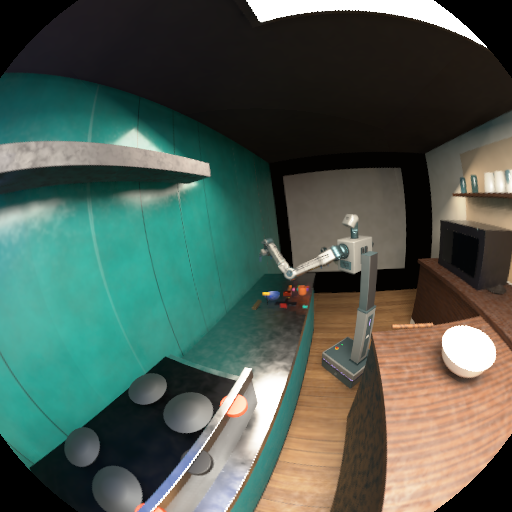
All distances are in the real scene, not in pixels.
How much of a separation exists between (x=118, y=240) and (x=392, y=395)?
4.821ft

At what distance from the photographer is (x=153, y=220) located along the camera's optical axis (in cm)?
103.3

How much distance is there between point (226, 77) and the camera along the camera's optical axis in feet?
2.716

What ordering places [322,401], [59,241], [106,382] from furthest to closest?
[322,401]
[106,382]
[59,241]

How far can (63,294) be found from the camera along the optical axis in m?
0.496

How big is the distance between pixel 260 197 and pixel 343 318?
94.68 inches

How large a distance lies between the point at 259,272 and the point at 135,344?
1.979m

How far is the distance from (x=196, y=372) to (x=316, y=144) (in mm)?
3013

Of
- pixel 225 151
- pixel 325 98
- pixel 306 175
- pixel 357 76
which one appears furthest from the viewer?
pixel 306 175

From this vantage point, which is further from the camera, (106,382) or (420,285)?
(420,285)

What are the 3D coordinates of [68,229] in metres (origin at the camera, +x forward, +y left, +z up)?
(0.533, 0.837, 0.118)

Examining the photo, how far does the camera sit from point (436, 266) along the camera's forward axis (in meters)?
1.550

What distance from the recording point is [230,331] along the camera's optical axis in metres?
1.420

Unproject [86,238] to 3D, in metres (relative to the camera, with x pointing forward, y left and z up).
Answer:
(0.626, 0.797, 0.082)

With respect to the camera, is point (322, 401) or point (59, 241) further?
point (322, 401)

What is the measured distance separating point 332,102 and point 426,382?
81.40 inches

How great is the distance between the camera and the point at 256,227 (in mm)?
2617

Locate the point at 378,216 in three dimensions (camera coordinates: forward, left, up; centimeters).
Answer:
(421.6, -327.9, 105.7)

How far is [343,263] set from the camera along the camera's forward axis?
1.477m

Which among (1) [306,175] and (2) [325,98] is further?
(1) [306,175]

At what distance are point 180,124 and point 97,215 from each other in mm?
1017

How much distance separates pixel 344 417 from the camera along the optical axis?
115.3cm

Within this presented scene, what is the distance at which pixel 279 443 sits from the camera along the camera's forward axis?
2.871 ft
